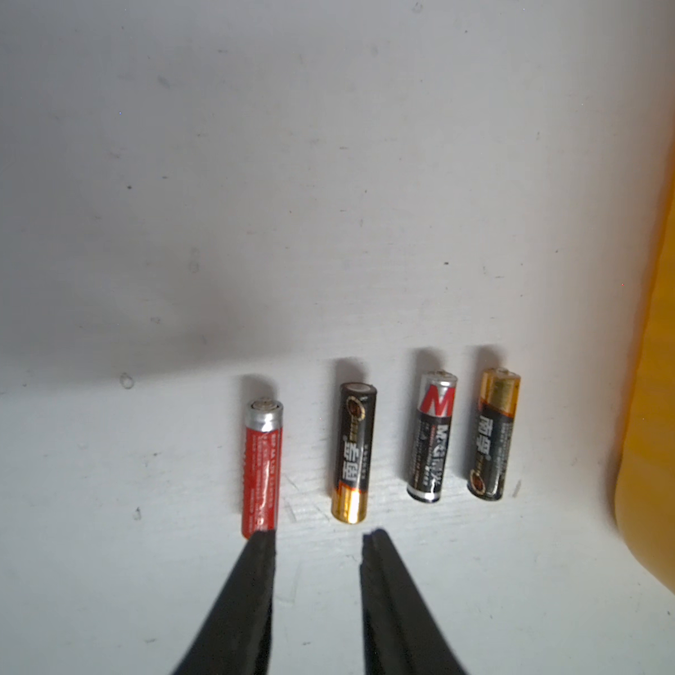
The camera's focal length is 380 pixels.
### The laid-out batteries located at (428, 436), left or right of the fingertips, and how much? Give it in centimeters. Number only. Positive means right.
+4.1

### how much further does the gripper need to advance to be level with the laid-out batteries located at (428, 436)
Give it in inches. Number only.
2.0

